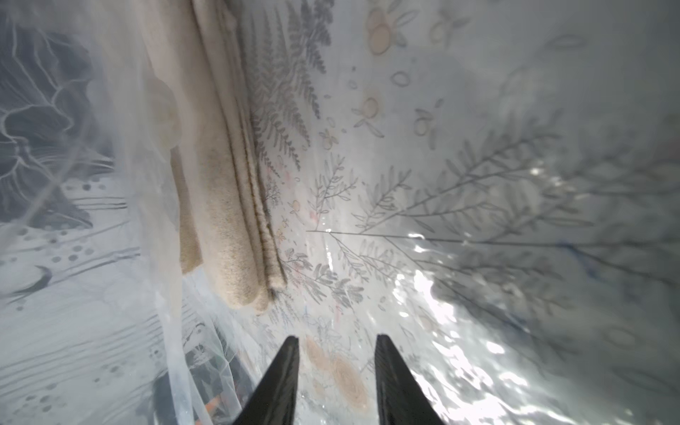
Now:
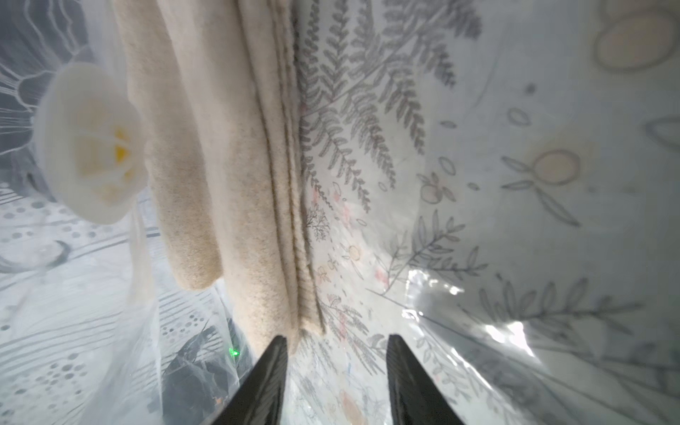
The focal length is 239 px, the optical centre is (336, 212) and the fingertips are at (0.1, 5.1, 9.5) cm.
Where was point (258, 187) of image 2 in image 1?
[221, 159]
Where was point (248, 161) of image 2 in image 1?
[212, 139]
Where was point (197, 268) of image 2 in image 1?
[180, 255]
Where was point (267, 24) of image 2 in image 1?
[220, 41]
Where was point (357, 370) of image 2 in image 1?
[311, 307]
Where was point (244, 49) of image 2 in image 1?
[205, 60]
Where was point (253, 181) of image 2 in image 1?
[216, 154]
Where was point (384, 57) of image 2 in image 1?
[293, 62]
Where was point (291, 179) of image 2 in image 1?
[247, 154]
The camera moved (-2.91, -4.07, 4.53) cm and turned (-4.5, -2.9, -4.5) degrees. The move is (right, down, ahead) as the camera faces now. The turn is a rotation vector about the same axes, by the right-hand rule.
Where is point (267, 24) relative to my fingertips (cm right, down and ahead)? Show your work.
Same point in image 1: (220, 41)
Lens distortion: small
Without the rotation = (220, 41) rotated by (4.5, 2.9, 4.5) degrees = (243, 7)
Shift in x = 243 - 267 = -24 px
Pixels from centre = 243 - 336 = -93 px
Depth = (focal length * move right - pixels from centre * move ahead) / shift = (239 * (-2.91) - (-93) * 4.53) / (-24) = (-695.49 - (-421.29)) / (-24) = -274.2 / (-24) = 11.4 cm
Right of the camera ~ -3.3 cm
Down from the camera ~ -8.4 cm
Offset = (right, down, depth) - fingertips = (-3.3, -8.4, 11.4) - (0.1, 5.1, 9.5) = (-3.4, -13.5, 1.9) cm
Would closing now pinch that exact spot? no
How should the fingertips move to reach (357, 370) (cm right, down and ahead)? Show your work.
Same point in image 1: (311, 307)
Lens distortion: small
Without the rotation = (311, 307) rotated by (4.5, 2.9, 4.5) degrees = (317, 284)
Shift in y = 284 - 370 = -86 px
Pixels from centre = 284 - 212 = 72 px
Depth = (focal length * move down - pixels from centre * move ahead) / shift = (239 * (-4.07) - 72 * 4.53) / (-86) = (-972.73 - 326.16) / (-86) = -1298.89 / (-86) = 15.1 cm
Right of the camera ~ 1.3 cm
Down from the camera ~ 9.3 cm
Offset = (right, down, depth) - fingertips = (1.3, 9.3, 15.1) - (0.1, 5.1, 9.5) = (1.2, 4.2, 5.6) cm
Would closing now pinch that exact spot? no
